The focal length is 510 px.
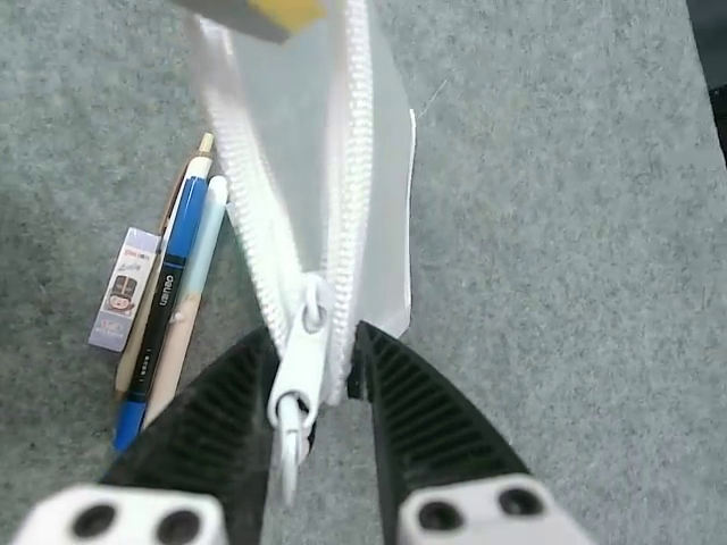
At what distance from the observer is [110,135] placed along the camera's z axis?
0.258 m

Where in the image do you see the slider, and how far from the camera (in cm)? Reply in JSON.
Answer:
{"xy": [298, 376], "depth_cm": 11.0}

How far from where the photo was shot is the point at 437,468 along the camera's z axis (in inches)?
3.35

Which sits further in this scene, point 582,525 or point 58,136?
point 582,525

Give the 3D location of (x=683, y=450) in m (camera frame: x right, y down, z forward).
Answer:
(0.245, 0.139, 0.389)

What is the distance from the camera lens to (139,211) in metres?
0.263

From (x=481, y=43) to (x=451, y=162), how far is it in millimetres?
80

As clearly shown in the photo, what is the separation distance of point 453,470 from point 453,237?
24.8cm

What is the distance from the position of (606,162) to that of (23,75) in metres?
0.354

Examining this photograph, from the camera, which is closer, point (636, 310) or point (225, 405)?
point (225, 405)

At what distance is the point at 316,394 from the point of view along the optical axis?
110 mm

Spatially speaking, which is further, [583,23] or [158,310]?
[583,23]

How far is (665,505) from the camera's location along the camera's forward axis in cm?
38.4

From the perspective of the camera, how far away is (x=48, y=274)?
0.250m

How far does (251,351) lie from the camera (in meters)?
0.115

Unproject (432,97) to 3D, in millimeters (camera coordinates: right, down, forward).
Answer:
(46, -104, 317)

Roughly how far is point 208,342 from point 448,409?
201 millimetres

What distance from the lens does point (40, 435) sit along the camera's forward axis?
0.816 ft
